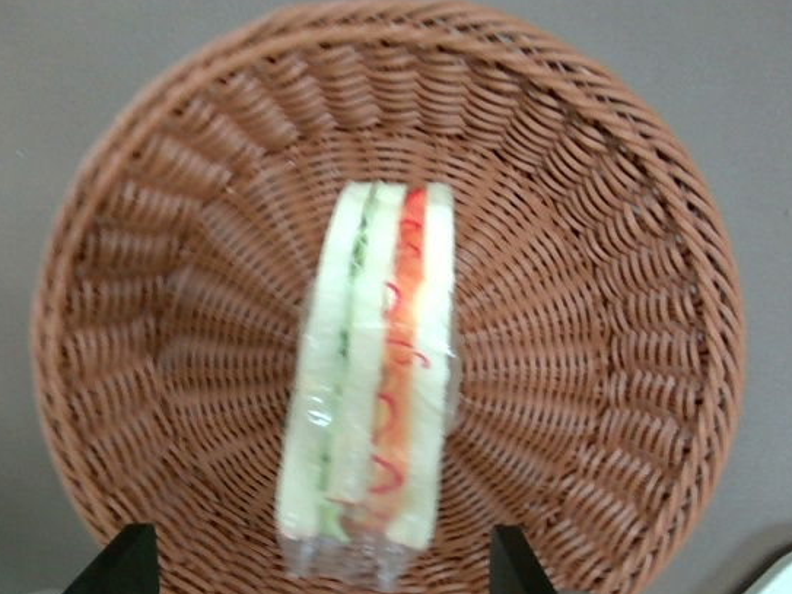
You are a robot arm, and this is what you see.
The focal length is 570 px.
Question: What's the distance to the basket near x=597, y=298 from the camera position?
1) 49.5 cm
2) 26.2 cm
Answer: 2) 26.2 cm

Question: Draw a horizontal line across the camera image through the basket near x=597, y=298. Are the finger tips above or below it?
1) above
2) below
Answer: 2) below

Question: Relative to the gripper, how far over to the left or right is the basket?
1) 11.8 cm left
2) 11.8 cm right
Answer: 2) 11.8 cm right

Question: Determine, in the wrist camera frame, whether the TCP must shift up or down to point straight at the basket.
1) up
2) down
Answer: 1) up

